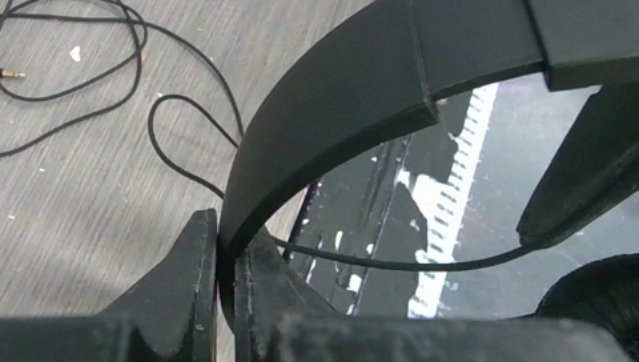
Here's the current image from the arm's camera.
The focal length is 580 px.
Please report the distance between the lens and the spot at x=37, y=45. Tell me briefly.

It's 0.36 m away.

Please report the distance between the lens and the spot at x=176, y=73. Tell me briefly.

It's 0.40 m away.

Please report the distance between the lens and the spot at x=549, y=210. Tell me briefly.

It's 0.18 m away.

Please report the distance between the lens and the spot at x=356, y=262. Tell me briefly.

It's 0.44 m away.

Please report the distance between the lens and the spot at x=272, y=79. Tell me briefly.

It's 0.44 m away.

